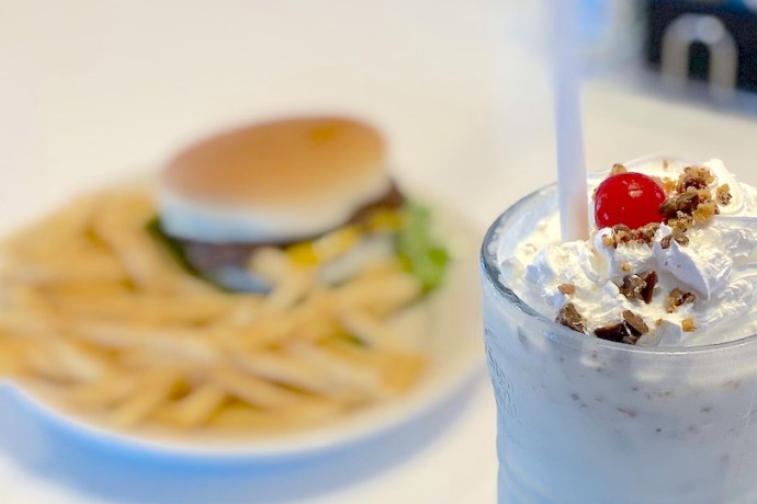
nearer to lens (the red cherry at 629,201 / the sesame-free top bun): The red cherry
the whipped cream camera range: 39.4 cm
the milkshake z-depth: 40.4 cm
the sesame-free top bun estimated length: 10.5 cm
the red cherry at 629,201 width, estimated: 1.8 cm
